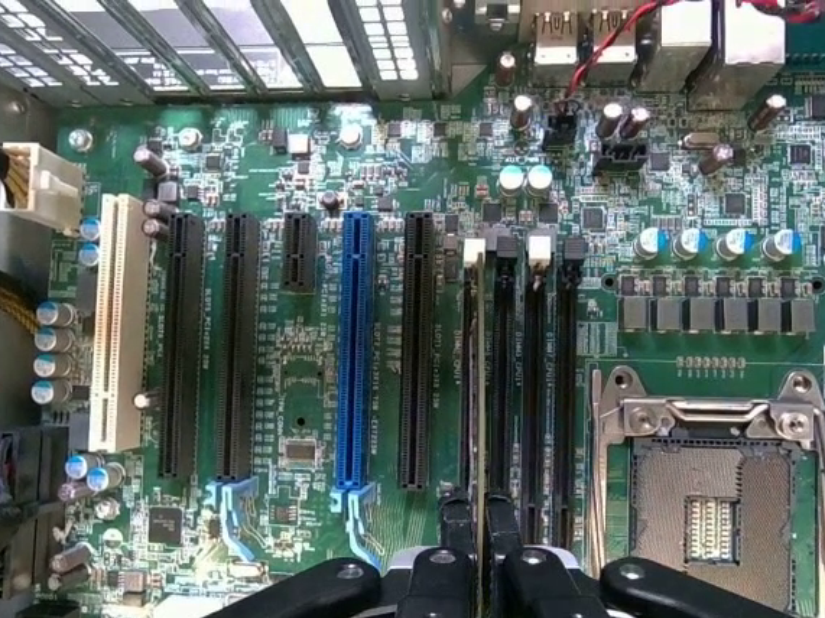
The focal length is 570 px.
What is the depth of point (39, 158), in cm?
18.3
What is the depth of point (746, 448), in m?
0.179
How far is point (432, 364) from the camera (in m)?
0.191
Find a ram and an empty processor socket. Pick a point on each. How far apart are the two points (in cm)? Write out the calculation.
Ram: pixel (471, 406), depth ≈ 18.9 cm
Empty processor socket: pixel (711, 527), depth ≈ 18.0 cm
Gap across the image ≈ 8.5 cm
Depth gap = 18.9 - 18.0 = 0.9 cm
Total distance = √(gap across the image² + depth gap²) = √(8.5² + 0.9²) = 8.5 cm
